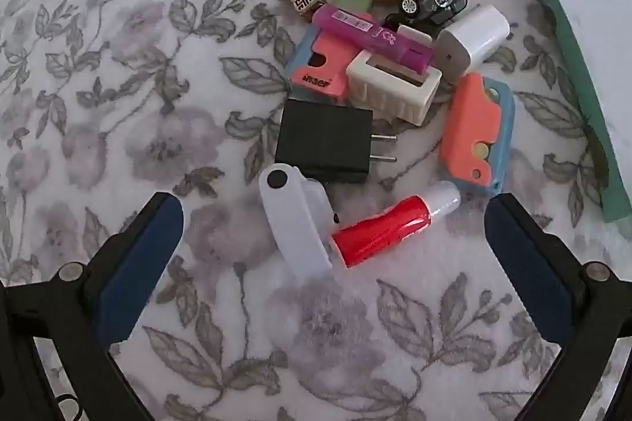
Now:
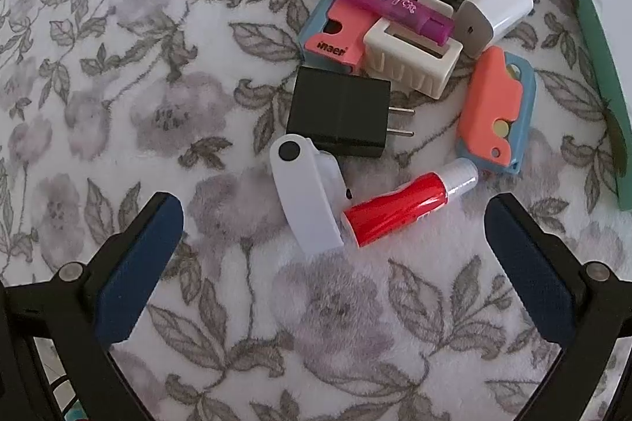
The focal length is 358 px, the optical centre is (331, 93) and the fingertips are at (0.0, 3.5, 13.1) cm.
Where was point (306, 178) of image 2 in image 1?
[294, 205]
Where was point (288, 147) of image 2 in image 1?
[276, 175]
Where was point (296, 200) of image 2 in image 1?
[286, 226]
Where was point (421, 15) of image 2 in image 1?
[401, 46]
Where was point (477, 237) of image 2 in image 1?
[462, 254]
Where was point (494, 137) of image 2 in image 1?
[474, 159]
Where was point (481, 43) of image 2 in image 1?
[459, 69]
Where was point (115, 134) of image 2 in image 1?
[111, 164]
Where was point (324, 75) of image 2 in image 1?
[310, 106]
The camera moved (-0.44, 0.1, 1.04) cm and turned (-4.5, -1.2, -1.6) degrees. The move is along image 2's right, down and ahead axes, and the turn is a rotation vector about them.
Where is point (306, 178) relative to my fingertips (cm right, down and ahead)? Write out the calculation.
In image 1: (294, 205)
Lens distortion: small
With the camera's turn undone = (294, 205) rotated by (4.5, 1.2, 1.6) degrees = (300, 174)
Disparity in x = 300 - 306 = -6 px, too small to triangulate
Depth ≈ 14.6 cm
Right of the camera = (x - centre x) · depth / focal length = (306 - 331) · 14.6 / 358 = -1.0 cm
Down from the camera = (y - centre y) · depth / focal length = (178 - 93) · 14.6 / 358 = 3.5 cm
From the fingertips = (right, down, depth) - fingertips = (-1.0, 3.5, 14.6) - (0.0, 3.5, 13.1) = (-1.0, 0.0, 1.5) cm
Between the fingers? maybe
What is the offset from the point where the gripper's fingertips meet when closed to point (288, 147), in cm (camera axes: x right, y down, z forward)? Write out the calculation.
In image 1: (276, 175)
Lens distortion: small
With the camera's turn undone = (276, 175) rotated by (4.5, 1.2, 1.6) degrees = (283, 144)
Disparity in x = 283 - 288 = -5 px, too small to triangulate
Depth ≈ 15.5 cm
Right of the camera = (x - centre x) · depth / focal length = (288 - 331) · 15.5 / 358 = -1.9 cm
Down from the camera = (y - centre y) · depth / focal length = (147 - 93) · 15.5 / 358 = 2.3 cm
From the fingertips = (right, down, depth) - fingertips = (-1.9, 2.3, 15.5) - (0.0, 3.5, 13.1) = (-1.9, -1.2, 2.4) cm
Between the fingers? no
